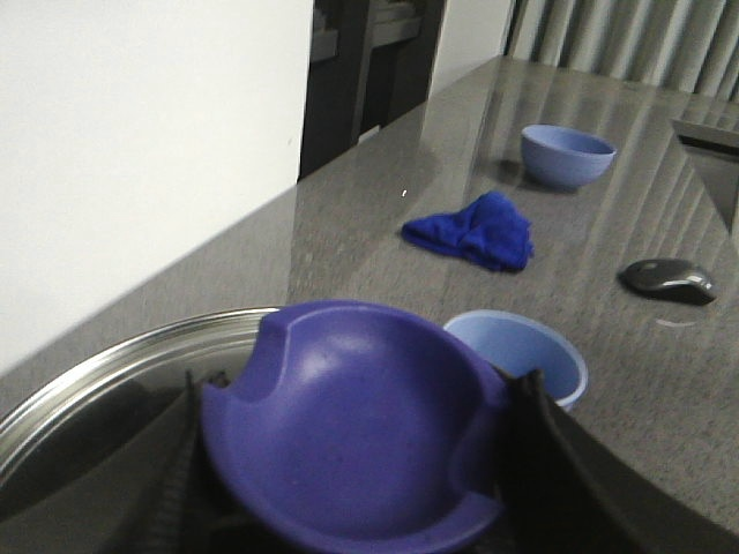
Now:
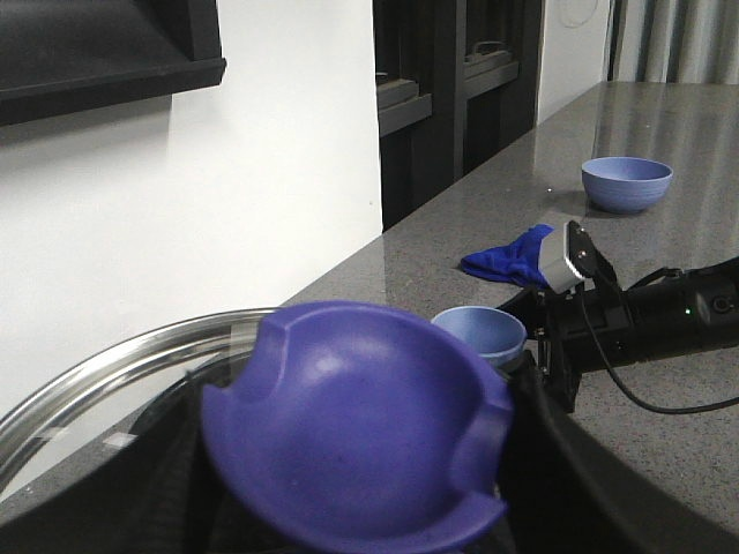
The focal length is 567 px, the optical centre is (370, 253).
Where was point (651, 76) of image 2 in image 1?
[545, 59]
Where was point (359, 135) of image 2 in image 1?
[288, 49]
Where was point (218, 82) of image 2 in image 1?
out of view
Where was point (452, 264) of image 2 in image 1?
[389, 230]
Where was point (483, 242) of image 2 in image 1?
[420, 207]
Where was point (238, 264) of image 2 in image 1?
[113, 202]
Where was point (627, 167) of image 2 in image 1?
[570, 140]
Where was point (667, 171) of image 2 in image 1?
[609, 149]
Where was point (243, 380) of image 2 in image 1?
on the gripper
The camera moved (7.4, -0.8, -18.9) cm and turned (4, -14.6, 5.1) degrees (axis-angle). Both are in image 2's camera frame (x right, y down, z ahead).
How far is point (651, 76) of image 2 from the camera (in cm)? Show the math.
Match in image 1: (545, 59)
Lens distortion: small
Without the rotation = (545, 59) rotated by (-4, 14.6, -5.1) degrees = (695, 60)
Parallax in x = 695 − 651 = 44 px
Pixels from centre = 695 − 370 = 325 px
Depth = (focal length × move right − pixels from centre × move ahead) ÷ parallax = (567 × 7.4 − 325 × (-18.9)) ÷ 44 = (4195.8 − (-6142.5)) ÷ 44 = 10338.3 ÷ 44 = 235.0 cm
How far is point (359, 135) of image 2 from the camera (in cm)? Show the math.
Match in image 1: (288, 49)
Lens distortion: small
Without the rotation = (288, 49) rotated by (-4, 14.6, -5.1) degrees = (418, 96)
Parallax in x = 418 − 359 = 59 px
Pixels from centre = 418 − 370 = 48 px
Depth = (focal length × move right − pixels from centre × move ahead) ÷ parallax = (567 × 7.4 − 48 × (-18.9)) ÷ 59 = (4195.8 − (-907.2)) ÷ 59 = 5103 ÷ 59 = 86.5 cm
